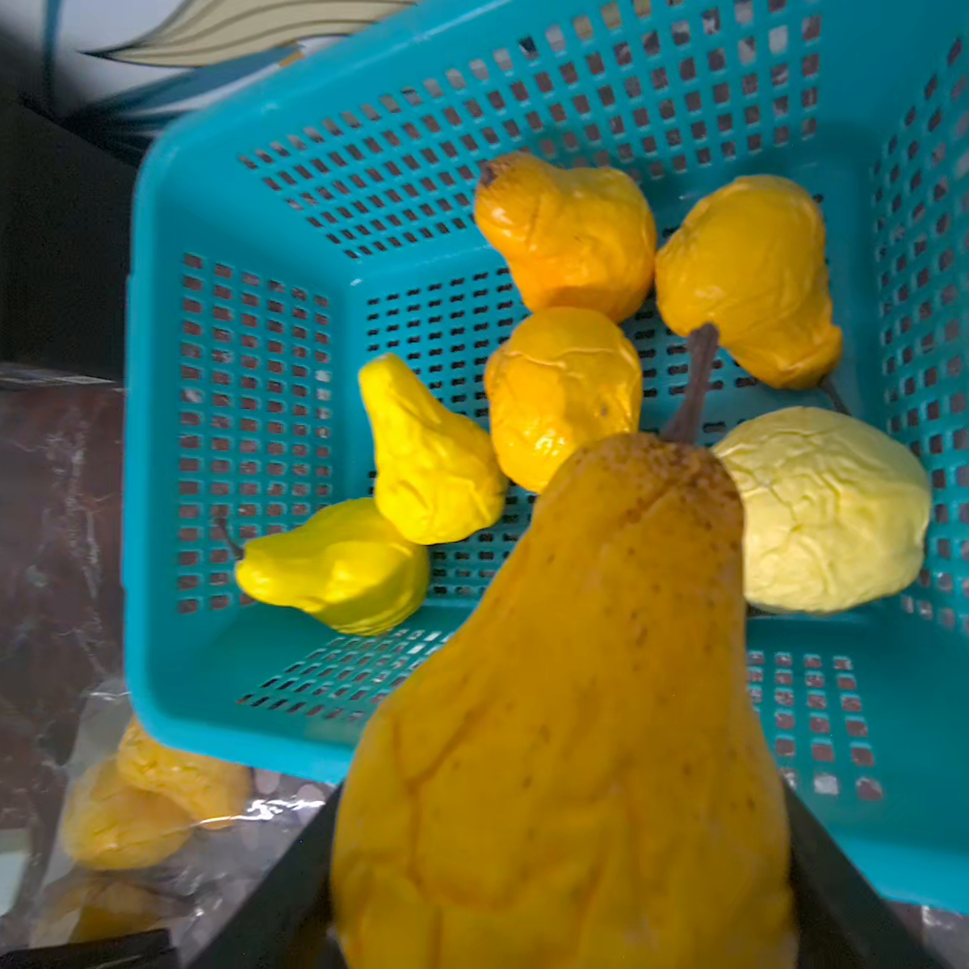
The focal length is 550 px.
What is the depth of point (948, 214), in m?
0.17
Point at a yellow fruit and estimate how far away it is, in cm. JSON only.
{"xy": [740, 264], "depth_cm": 19.0}
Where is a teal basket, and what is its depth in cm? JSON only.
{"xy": [966, 711], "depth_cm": 15.7}
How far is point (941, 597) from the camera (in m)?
0.18
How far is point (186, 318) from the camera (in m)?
0.27
